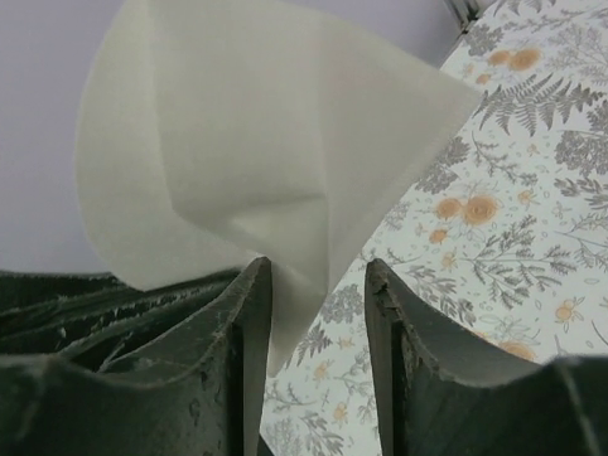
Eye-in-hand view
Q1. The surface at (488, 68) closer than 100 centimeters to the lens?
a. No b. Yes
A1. b

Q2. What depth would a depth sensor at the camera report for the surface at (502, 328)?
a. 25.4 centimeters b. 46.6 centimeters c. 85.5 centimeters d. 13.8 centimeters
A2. b

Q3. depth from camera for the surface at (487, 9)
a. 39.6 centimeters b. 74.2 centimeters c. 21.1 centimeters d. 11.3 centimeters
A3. b

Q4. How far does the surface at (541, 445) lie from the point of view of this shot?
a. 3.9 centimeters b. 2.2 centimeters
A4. a

